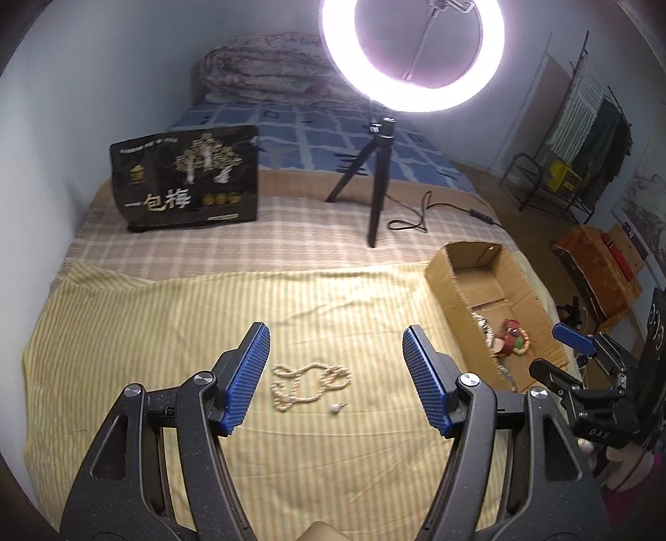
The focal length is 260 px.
<question>Given the loose pearl earring near <335, 408> and the black tripod near <377, 182>, return the one farther from the camera.</question>
<answer>the black tripod</answer>
<question>How far from the camera would you say pixel <311, 291> is? No need to be exact.</question>
<answer>33 centimeters</answer>
<question>Tell me the distance from the viewpoint to the black printed bag near <187, 179>. No need to be exact.</question>
<answer>31 centimeters</answer>
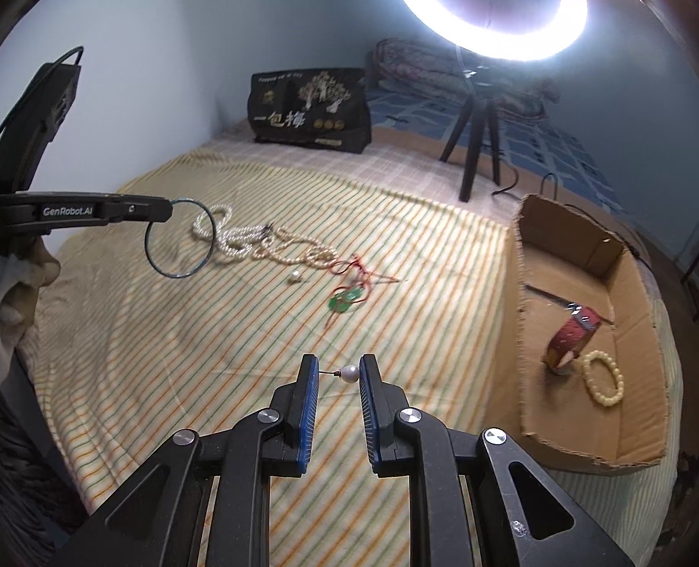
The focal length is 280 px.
<question>Given the cardboard box near <522, 352> and the loose pearl earring near <293, 276>, return the one farther from the camera.</question>
<answer>the loose pearl earring</answer>
<question>How far from the camera would you say pixel <510, 392> is? No need to be exact.</question>
<answer>13 centimeters</answer>
<question>Tell me the distance from the viewpoint to pixel <217, 223>. No need to be exact.</question>
<answer>30 centimeters</answer>
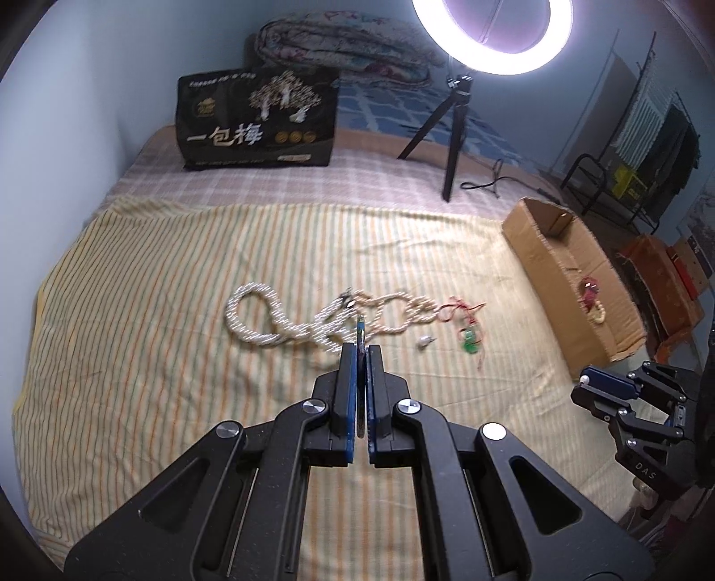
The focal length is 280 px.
<question>Given the folded quilt near <340, 45> and the tripod near <456, 135>, return the one farther from the camera.</question>
<answer>the folded quilt</answer>
<question>How far from the camera would you say pixel <520, 358> is? No need to be exact.</question>
<answer>25 centimeters</answer>
<question>Tell me the distance from the viewpoint to the black snack bag near <259, 119>. No need to be exact.</question>
<answer>32 centimeters</answer>
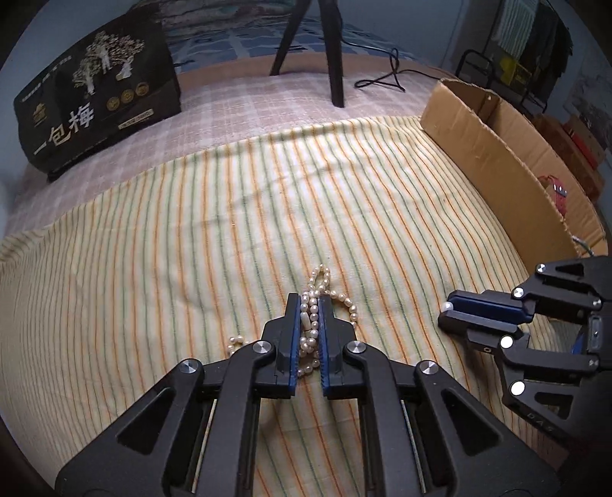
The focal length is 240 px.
<question>Given the striped sheet near <191, 237> and the black tripod near <333, 50>, return the one farther from the camera.</question>
<answer>the black tripod</answer>
<question>How far from the camera would you say pixel <176, 107> is? No need to be exact.</question>
<answer>22 centimeters</answer>
<question>Tell me the distance from the viewpoint to pixel <300, 120>. No need to be exact.</question>
<answer>21 centimeters</answer>
